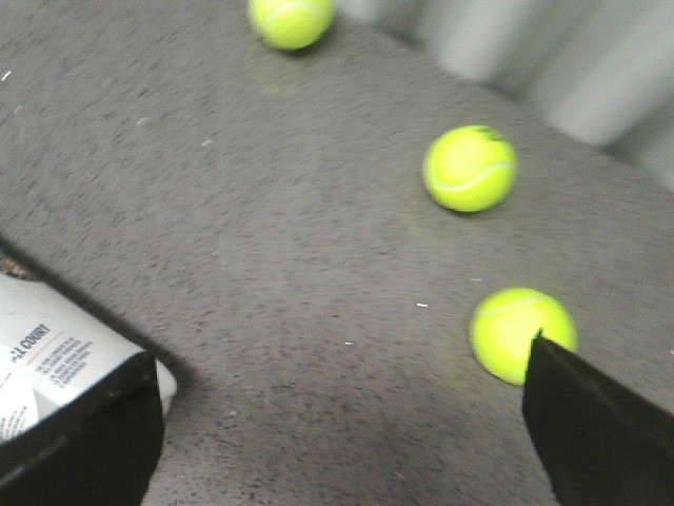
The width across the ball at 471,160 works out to 2.8 in.
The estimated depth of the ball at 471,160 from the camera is 15.3 in.
